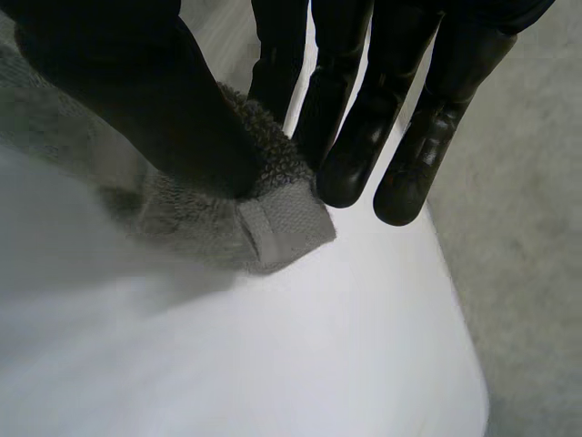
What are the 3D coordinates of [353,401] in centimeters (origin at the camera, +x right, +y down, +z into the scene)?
(5.3, 15.0, 28.6)

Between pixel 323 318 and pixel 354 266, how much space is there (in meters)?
0.079

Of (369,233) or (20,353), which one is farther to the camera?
(369,233)

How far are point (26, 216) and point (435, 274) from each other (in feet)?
1.712

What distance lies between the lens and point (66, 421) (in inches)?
5.56

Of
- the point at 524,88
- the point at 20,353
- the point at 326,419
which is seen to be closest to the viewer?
the point at 20,353

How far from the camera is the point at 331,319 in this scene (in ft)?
0.968

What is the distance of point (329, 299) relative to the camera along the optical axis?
300 mm

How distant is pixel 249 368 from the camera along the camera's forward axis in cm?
21.6

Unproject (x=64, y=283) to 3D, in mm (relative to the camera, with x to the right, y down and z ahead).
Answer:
(-95, 29, 150)

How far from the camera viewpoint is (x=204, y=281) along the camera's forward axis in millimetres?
204

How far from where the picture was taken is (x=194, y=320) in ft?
0.636

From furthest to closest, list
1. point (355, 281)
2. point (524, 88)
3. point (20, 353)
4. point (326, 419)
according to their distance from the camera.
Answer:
point (524, 88) → point (355, 281) → point (326, 419) → point (20, 353)

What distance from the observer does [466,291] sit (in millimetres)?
586

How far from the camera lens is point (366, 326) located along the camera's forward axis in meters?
0.335

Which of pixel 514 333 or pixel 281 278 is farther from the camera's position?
pixel 514 333

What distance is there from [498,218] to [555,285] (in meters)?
0.120

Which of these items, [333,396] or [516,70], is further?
[516,70]

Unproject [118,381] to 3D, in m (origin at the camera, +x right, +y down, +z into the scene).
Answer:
(-0.075, 0.074, 0.158)

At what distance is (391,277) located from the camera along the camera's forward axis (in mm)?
410

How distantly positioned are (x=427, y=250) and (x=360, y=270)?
0.234 m

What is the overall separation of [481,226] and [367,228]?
0.884 ft

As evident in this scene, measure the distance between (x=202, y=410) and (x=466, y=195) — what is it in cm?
51.8
